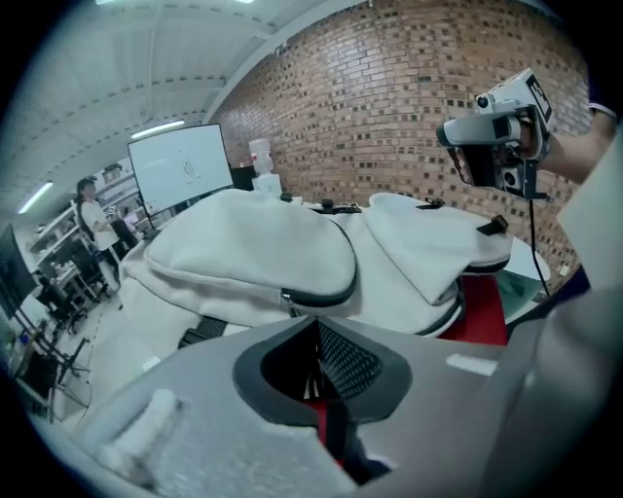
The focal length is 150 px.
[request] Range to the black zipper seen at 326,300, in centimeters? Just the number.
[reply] 14.1
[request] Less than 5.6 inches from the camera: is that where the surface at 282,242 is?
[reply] Nope
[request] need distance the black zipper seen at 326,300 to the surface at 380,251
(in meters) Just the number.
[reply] 0.155
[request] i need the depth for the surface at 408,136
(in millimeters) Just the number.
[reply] 819
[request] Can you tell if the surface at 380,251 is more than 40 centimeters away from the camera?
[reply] Nope
